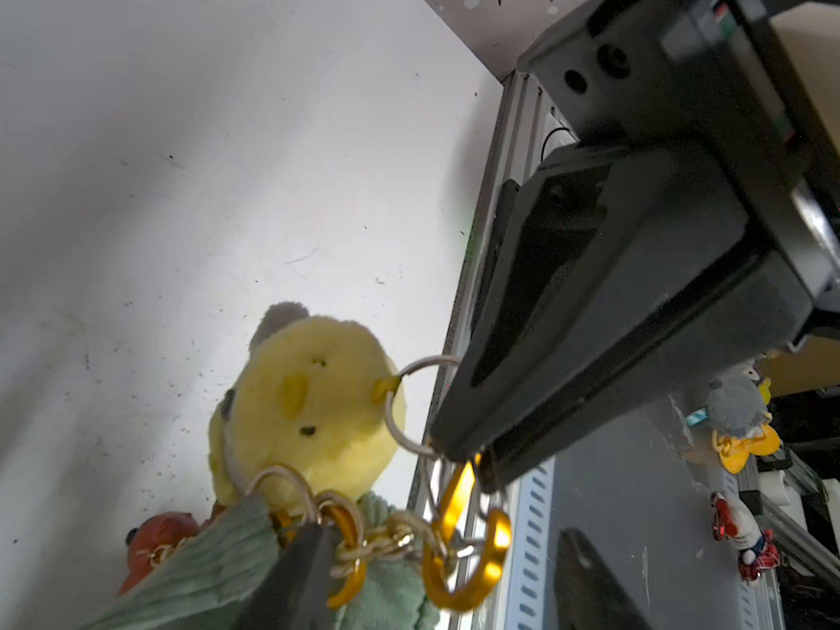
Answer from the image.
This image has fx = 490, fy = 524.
What's the distance from the claw tips to the orange carabiner seen at [472, 593]?

1.3 cm

